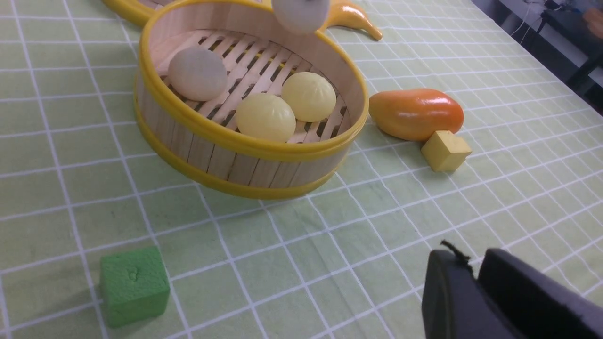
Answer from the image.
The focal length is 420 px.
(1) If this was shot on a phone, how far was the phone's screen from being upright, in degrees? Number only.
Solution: 42
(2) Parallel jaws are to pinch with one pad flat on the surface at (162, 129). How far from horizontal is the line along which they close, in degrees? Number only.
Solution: 1
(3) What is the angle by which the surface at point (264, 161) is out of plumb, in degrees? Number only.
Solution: 2
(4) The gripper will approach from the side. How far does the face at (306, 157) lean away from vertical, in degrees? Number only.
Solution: 6
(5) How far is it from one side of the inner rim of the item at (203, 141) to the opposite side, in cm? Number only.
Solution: 20.7
